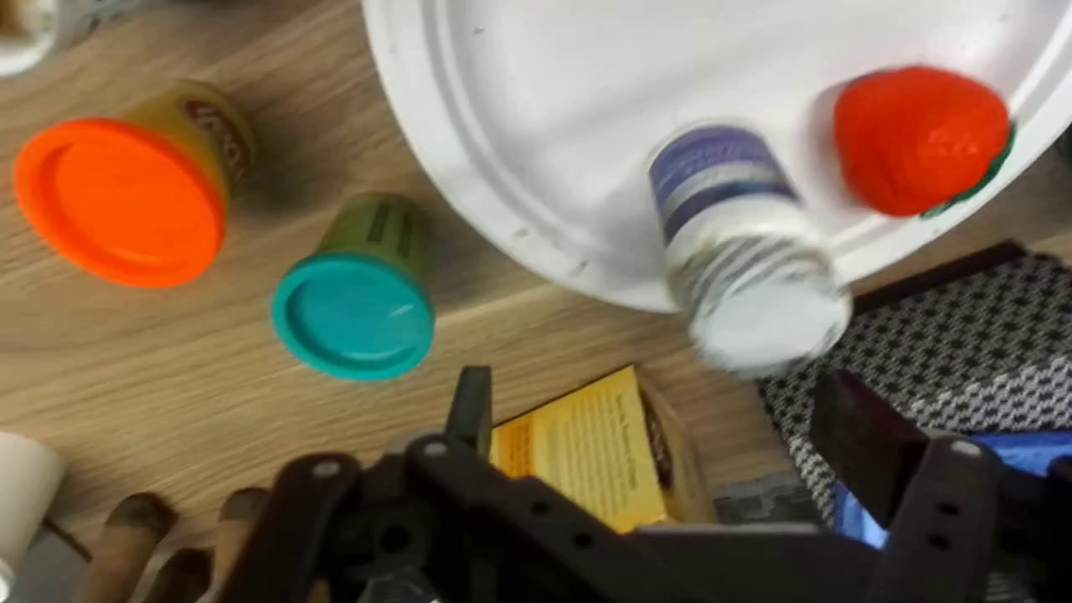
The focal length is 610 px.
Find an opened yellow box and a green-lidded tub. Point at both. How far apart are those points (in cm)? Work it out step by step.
Opened yellow box: at (585, 451), depth ≈ 26.3 cm
Green-lidded tub: at (355, 309), depth ≈ 19.5 cm
Difference in the image plane ≈ 10.0 cm
Depth difference = 26.3 - 19.5 = 6.8 cm
Distance = √(difference in the image plane² + depth difference²) = √(10.0² + 6.8²) = 12.1 cm
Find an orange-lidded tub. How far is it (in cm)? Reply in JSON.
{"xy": [126, 202], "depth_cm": 17.2}
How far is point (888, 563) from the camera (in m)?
0.078
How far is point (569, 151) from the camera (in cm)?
21.4
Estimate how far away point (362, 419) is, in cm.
30.9
